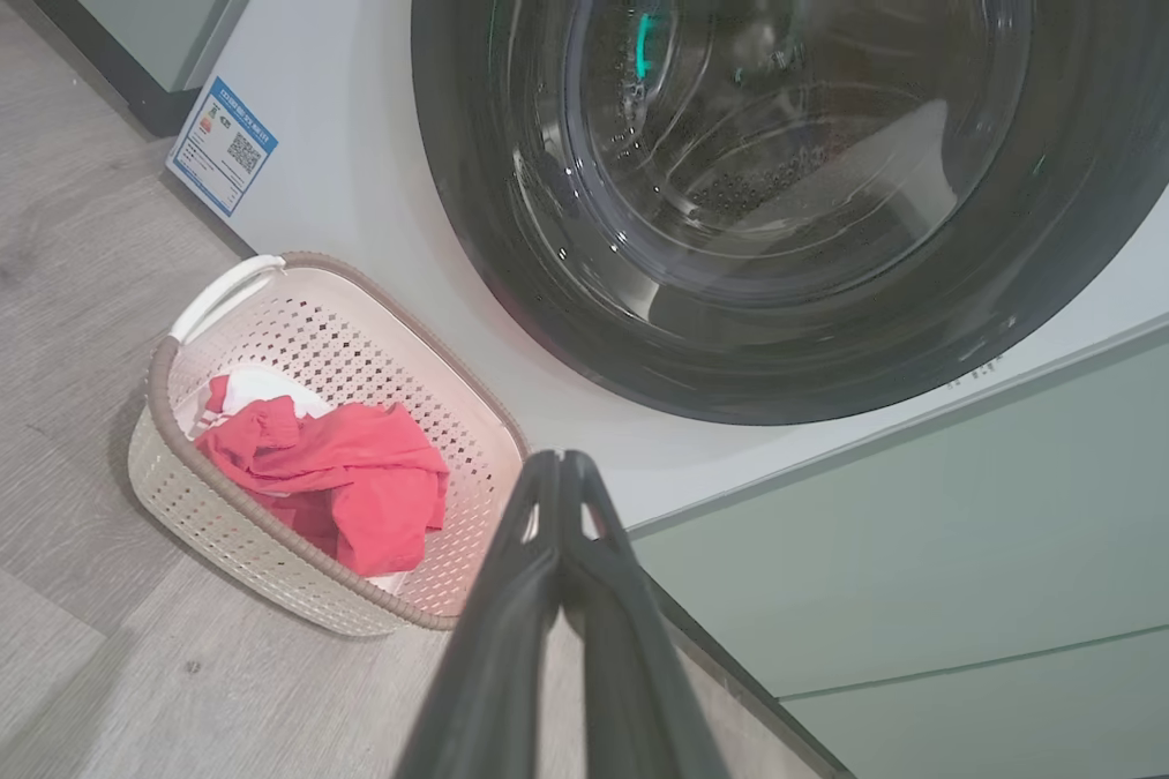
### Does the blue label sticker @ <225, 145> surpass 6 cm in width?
Yes.

